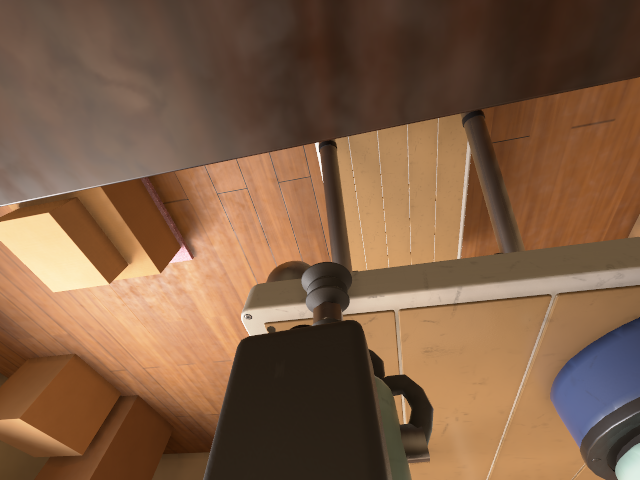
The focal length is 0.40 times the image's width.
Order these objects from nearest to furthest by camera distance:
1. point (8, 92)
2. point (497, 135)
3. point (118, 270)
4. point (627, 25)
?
point (627, 25), point (8, 92), point (497, 135), point (118, 270)

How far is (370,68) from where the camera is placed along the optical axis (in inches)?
6.13

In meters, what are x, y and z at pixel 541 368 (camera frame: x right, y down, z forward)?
(0.157, 0.091, 0.192)

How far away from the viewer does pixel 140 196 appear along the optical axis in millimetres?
1124

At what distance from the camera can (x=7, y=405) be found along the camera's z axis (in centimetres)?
167.3

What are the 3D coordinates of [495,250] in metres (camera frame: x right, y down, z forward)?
(0.844, 0.050, 1.305)

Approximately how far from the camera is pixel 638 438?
0.155 m

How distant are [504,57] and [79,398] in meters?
2.790

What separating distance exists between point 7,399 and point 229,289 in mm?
1647

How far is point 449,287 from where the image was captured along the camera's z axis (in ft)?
0.516

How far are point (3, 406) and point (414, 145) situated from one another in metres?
2.743

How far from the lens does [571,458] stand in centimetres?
27.1

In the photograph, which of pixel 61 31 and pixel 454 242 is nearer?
pixel 61 31

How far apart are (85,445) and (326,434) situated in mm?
2851

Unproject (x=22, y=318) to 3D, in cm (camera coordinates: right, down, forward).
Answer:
(-189.4, 50.0, 172.9)

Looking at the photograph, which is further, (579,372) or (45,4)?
(579,372)

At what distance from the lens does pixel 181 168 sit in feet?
0.635

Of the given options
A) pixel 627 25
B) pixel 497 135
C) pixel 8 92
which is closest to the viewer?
pixel 627 25

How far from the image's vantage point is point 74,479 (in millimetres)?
1802

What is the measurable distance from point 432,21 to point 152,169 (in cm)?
19.8

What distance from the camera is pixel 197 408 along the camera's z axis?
232.6cm

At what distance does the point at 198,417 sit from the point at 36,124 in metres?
2.928

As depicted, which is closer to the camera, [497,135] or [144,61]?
[144,61]
